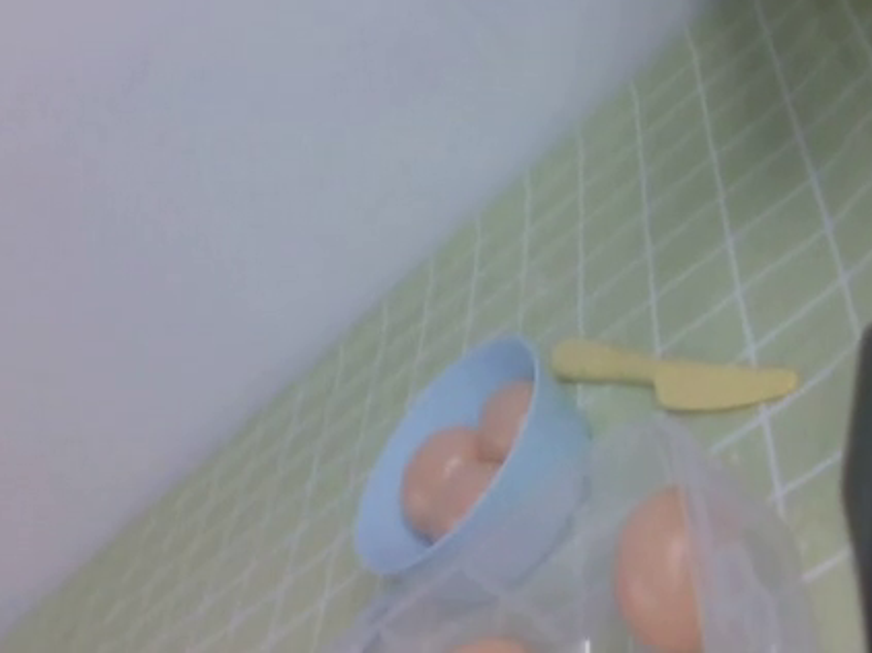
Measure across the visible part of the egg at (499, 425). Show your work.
Physical size: about 3.4 cm
Edges: (488, 457), (516, 382)
Apparent size = sqrt((516 - 488)^2 + (457 - 382)^2) = 80 px
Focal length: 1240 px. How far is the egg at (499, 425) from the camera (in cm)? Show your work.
Distance = focal length * physical size / apparent size = 1240 * 3.4 / 80 = 52.7 cm
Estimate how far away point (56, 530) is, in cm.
102.5
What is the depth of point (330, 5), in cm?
76.9
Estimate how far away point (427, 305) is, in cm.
82.7
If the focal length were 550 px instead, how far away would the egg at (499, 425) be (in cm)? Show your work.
Distance = focal length * physical size / apparent size = 550 * 3.4 / 80 = 23.4 cm
